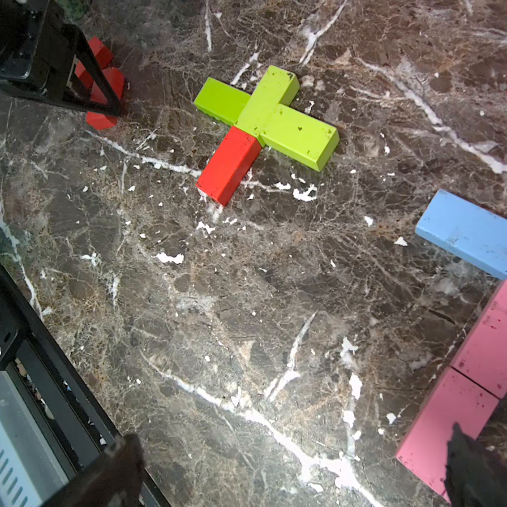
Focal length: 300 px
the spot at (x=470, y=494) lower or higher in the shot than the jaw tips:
lower
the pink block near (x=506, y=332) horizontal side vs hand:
right
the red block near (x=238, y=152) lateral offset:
2 inches left
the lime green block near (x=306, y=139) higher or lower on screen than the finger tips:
higher
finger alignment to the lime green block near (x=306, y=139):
0 inches right and 3 inches up
